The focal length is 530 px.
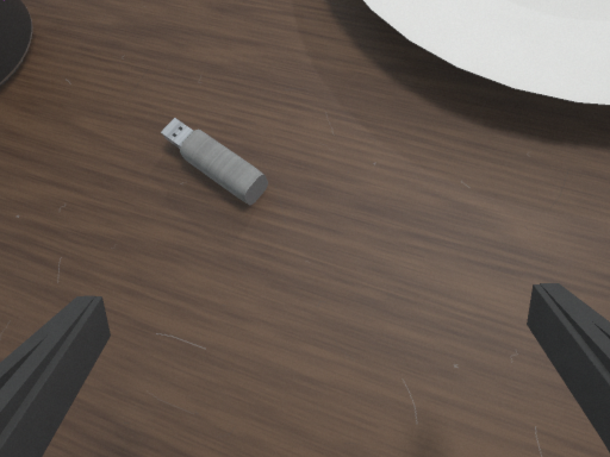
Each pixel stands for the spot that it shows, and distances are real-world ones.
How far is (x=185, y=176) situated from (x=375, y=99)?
0.081 meters

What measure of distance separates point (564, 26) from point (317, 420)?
0.561 ft

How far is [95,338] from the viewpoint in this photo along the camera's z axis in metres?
0.096

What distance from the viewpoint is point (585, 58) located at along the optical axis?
0.613 feet

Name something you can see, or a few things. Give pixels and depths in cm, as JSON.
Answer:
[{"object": "plug", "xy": [217, 162], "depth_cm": 19.2}]

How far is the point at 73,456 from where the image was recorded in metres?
0.174

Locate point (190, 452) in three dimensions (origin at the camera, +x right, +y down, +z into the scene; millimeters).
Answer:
(-37, 71, 170)

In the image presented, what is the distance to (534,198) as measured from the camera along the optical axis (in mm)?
185

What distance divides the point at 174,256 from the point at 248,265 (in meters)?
0.028

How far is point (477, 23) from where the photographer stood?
200 millimetres

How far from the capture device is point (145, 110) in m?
0.220

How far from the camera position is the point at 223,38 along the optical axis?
0.749 feet

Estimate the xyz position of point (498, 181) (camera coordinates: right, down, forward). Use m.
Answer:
(0.069, -0.017, 0.189)

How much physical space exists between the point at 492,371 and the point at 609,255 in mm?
56

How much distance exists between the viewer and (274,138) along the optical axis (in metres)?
0.207
